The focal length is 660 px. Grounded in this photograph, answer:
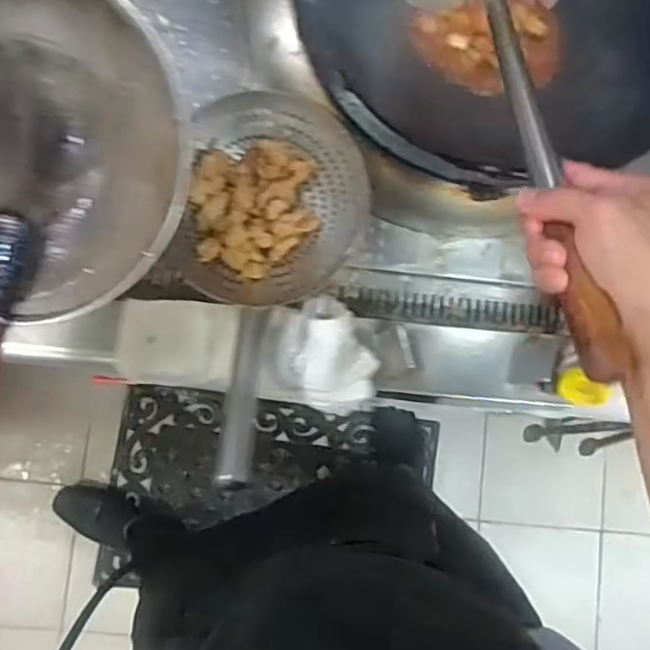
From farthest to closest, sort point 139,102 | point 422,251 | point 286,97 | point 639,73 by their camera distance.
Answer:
1. point 422,251
2. point 286,97
3. point 639,73
4. point 139,102

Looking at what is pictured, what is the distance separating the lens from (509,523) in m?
1.560

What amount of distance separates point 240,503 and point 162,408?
0.280m

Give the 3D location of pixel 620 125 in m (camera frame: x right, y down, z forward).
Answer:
(0.309, -0.209, 0.687)

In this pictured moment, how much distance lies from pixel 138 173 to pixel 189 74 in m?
0.327

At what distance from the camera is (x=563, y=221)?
15.99 inches

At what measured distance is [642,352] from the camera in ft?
1.250

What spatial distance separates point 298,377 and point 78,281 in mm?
249

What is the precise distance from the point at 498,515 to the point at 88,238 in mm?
1290

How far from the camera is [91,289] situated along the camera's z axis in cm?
56.8

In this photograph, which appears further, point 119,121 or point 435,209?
point 435,209

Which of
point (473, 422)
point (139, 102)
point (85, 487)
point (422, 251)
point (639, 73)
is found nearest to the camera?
point (139, 102)

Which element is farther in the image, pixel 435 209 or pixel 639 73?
pixel 435 209

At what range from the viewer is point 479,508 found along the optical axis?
62.93 inches

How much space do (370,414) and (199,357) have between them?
0.865 meters

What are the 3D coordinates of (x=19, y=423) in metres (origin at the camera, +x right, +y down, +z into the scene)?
(-0.684, 0.221, 1.472)

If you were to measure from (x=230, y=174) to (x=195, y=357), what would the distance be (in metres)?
0.215

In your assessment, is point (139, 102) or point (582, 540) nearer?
point (139, 102)

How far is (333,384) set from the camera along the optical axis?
0.695 m

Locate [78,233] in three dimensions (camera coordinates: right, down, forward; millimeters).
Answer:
(-216, -80, 576)

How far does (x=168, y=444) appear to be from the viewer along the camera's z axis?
149.5cm

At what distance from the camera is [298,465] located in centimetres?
153.6

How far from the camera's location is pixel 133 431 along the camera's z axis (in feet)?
4.897
